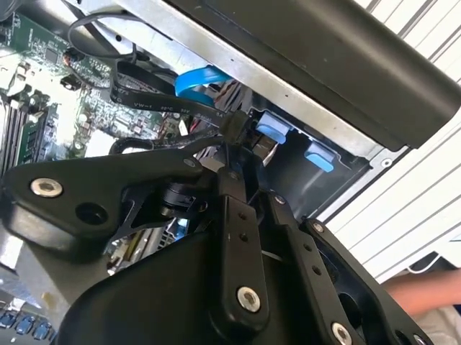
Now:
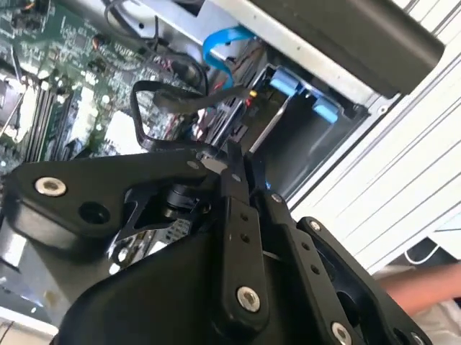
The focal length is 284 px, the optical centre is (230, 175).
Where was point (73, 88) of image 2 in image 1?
[47, 104]
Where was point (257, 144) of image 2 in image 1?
hidden
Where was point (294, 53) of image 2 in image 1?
[281, 100]
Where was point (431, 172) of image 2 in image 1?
[434, 189]
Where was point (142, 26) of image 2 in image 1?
[119, 39]
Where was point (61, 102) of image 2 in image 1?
[34, 121]
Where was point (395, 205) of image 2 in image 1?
[395, 221]
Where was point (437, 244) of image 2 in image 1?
[438, 254]
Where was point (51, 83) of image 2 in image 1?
[23, 100]
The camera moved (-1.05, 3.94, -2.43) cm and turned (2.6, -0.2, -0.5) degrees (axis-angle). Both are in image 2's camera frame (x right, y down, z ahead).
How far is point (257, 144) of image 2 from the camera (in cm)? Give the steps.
In image 1: hidden, so can't triangulate
Estimated depth ≈ 20.8 cm
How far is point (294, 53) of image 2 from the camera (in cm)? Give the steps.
In image 1: (281, 100)
Lens distortion: small
Without the rotation = (281, 100) rotated by (-2.6, 0.2, 0.5) degrees = (282, 114)
Parallax in y = 114 - 53 = 61 px
Pixels from centre = 114 - 175 = -61 px
Depth = (focal length × move down - pixels from centre × move ahead) / parallax = (284 × 3.94 - (-61) × (-2.43)) / 61 = (1118.96 - 148.23) / 61 = 970.73 / 61 = 15.9 cm
